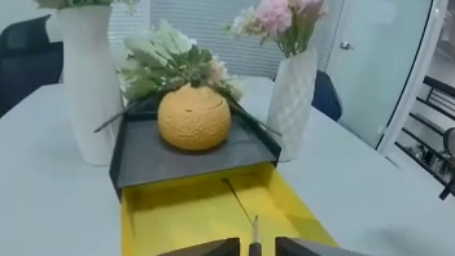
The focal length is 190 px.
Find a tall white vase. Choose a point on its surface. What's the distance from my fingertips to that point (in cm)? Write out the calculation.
Where the fingertips would meet: at (270, 231), depth ≈ 11.0 cm
Tall white vase: at (291, 103), depth ≈ 29.9 cm
Ahead = object depth - fingertip depth = 29.9 - 11.0 = 18.9 cm
Right of the fingertips ≈ 4.6 cm
Down from the fingertips ≈ -11.4 cm
Straight-line distance = √(ahead² + right² + down²) = √(18.9² + 4.6² + (-11.4)²) = 22.5 cm
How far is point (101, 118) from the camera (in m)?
0.243
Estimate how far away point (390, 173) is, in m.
0.384
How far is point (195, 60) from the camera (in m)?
0.343
